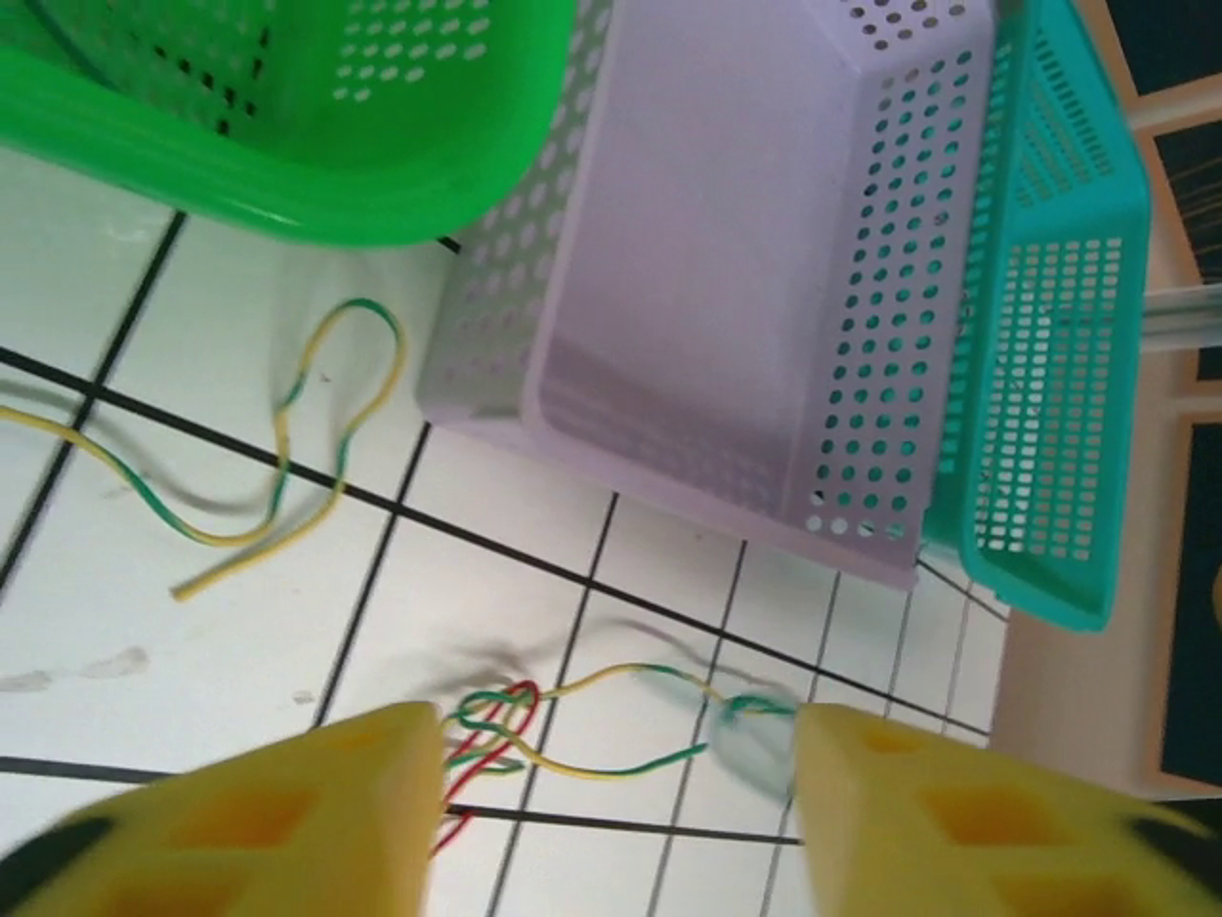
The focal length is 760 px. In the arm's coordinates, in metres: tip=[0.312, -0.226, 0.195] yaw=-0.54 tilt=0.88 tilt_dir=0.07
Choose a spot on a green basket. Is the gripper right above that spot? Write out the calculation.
Green basket: at (287, 134)
Spot straight below the gripper: (185, 574)
Gap right in the picture: about 0.025 m
Gap up in the picture: about 0.136 m
Picture right, in the arm's axes = (cos(yaw), sin(yaw)) = (cos(-0.54), sin(-0.54)) = (0.858, -0.514)
Picture up, in the arm's axes = (-sin(yaw), cos(yaw)) = (0.514, 0.858)
Move = gap right * picture right + gap up * picture up = 0.025 * (0.858, -0.514) + 0.136 * (0.514, 0.858) = (0.091, 0.104) m
Target = tip + move = (0.312, -0.226) + (0.091, 0.104) = (0.403, -0.122) m
Distance to move = sqrt(0.091^2 + 0.104^2) = 0.138 m
Lined up (within 0.02 m)? 0.138 >= 0.02, so no
